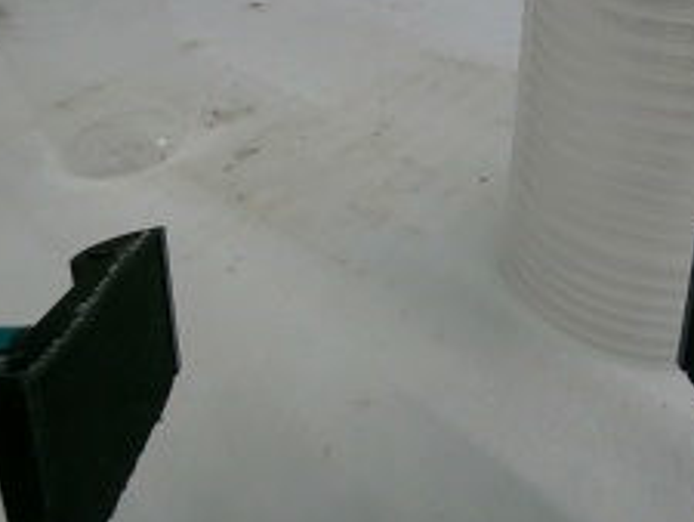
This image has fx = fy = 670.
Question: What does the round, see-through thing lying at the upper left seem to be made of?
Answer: Clear plastic or glass

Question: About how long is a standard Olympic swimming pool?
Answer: 50 metres

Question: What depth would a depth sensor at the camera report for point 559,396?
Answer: 15 centimeters

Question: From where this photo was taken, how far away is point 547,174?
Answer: 15 centimeters

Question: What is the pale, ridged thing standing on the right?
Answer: It is an upright, cylinder-shaped object with horizontal ridges around it, possibly a cup or container.

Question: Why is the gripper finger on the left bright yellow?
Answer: The gripper finger on the left isn't yellow; it is black.

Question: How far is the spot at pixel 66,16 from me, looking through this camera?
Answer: 20 centimeters

